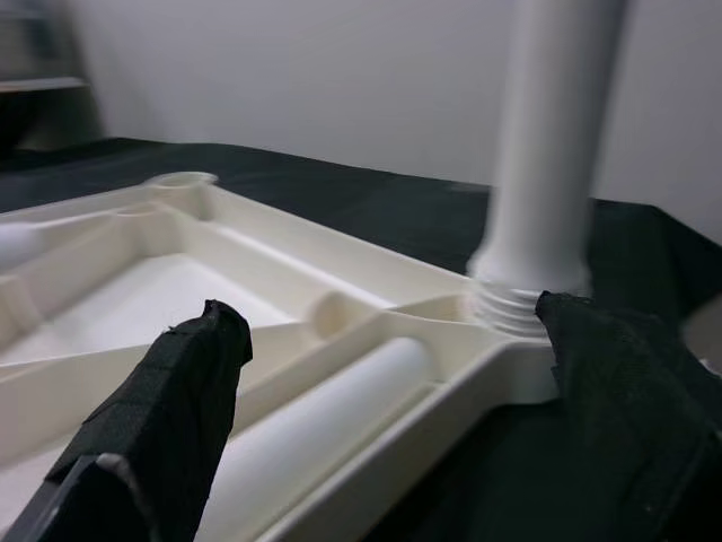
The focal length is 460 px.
### Point (153, 518) is how far from the camera? (in centimeters)
6.2

### Is the socket at (521, 303) in front of point (58, 335), as seen from the camera?
yes

### Of point (317, 360) and point (561, 84), which lies nearer to the camera?
point (561, 84)

